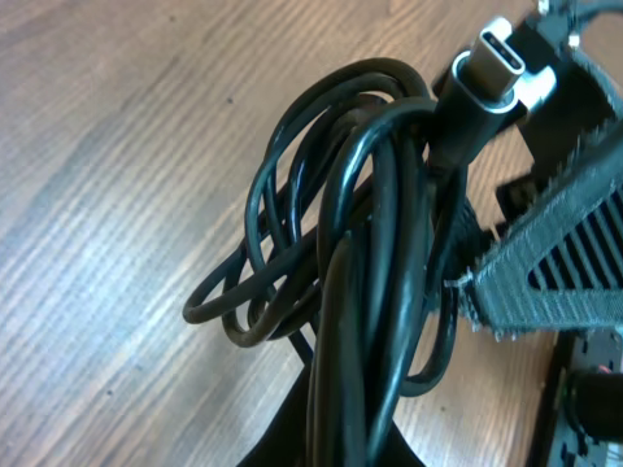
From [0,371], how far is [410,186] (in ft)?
0.993

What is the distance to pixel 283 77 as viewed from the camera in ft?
1.393

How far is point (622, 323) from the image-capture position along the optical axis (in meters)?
0.109

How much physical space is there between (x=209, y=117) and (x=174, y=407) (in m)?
0.240

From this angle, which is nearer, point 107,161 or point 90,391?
point 90,391

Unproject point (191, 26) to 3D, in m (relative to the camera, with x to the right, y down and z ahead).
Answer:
(-0.112, -0.195, 0.404)

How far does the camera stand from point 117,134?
1.145 ft

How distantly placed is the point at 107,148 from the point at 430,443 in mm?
366

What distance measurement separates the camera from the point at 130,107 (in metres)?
0.359

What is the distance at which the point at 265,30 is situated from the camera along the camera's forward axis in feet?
1.422

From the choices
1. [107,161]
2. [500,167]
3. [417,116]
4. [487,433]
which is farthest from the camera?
[500,167]

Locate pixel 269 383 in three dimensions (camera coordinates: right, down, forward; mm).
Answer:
(-32, 117, 331)

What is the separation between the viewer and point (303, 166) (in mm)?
132

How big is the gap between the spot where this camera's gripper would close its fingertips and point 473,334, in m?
0.361

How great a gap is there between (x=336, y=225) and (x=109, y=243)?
0.919 ft

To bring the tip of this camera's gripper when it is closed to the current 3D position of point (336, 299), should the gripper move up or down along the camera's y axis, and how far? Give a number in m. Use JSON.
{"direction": "up", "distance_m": 0.022}

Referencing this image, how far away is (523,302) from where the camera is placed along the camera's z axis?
11.0cm

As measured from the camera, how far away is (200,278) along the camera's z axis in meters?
0.337

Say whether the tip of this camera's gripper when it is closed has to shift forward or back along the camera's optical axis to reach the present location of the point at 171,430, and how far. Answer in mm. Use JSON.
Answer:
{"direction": "forward", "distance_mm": 204}

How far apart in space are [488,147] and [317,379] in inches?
19.60

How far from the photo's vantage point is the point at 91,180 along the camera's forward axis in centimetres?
33.1

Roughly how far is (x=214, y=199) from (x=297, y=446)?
0.315m

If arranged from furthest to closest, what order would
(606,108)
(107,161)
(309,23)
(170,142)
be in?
(309,23), (170,142), (107,161), (606,108)

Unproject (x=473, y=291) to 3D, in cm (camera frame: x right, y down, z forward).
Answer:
(4.3, 1.6, 11.1)

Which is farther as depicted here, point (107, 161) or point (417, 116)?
point (107, 161)

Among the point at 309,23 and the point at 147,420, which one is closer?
the point at 147,420

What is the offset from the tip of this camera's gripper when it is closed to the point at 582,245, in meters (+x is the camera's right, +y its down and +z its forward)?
(0.069, -0.030, 0.016)
